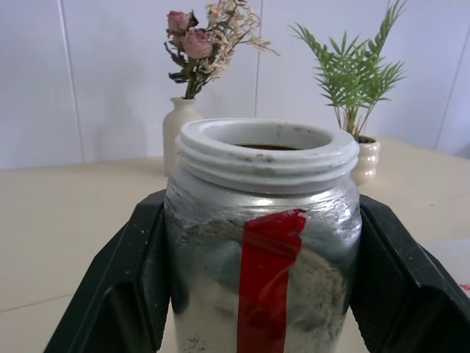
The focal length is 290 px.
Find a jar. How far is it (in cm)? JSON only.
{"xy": [263, 218], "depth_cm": 6.0}
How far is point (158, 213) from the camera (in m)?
0.07
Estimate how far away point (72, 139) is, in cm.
54.7
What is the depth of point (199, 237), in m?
0.06
